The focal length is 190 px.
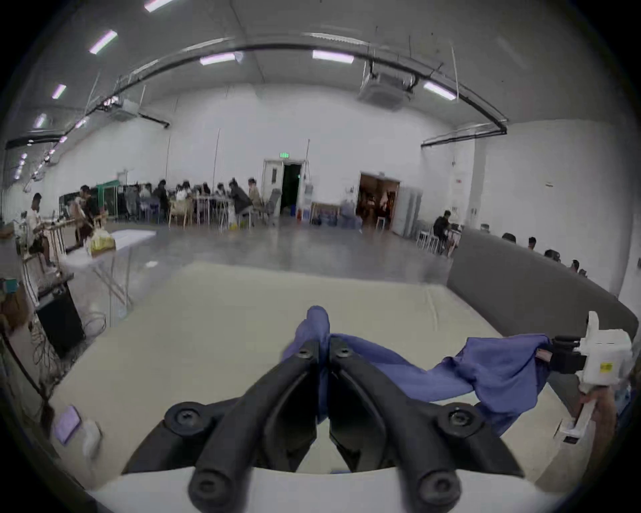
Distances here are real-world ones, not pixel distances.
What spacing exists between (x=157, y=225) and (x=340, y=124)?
680.0 cm

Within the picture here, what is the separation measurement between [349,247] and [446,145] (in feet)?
22.44

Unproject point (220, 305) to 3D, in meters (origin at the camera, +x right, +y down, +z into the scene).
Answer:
(-0.476, 0.230, 0.801)

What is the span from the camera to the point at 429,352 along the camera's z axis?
0.66 m

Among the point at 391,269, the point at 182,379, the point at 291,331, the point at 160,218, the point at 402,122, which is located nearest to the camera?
the point at 182,379

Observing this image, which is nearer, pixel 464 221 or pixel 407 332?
pixel 407 332

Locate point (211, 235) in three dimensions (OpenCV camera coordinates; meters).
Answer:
(-2.370, -0.458, 3.689)

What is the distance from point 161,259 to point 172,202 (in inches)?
100.30

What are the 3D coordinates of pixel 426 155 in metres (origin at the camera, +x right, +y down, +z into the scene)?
(4.282, -4.148, 6.260)

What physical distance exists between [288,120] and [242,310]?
7.10 m

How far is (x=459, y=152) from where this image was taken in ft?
19.23

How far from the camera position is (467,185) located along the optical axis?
5.70 m

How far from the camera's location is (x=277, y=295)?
3.217ft

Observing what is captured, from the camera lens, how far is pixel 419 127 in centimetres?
583.1

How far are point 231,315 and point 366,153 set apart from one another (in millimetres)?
7119

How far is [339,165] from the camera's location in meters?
6.34

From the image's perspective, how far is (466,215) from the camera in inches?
232.33

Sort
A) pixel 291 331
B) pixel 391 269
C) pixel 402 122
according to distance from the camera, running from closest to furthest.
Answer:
pixel 291 331 → pixel 391 269 → pixel 402 122

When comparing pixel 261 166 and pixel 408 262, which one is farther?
pixel 261 166

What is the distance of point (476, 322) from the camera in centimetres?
85.3

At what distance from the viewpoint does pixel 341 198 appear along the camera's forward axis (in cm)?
672.3

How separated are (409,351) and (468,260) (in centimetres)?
89.4

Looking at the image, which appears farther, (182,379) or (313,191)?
(313,191)
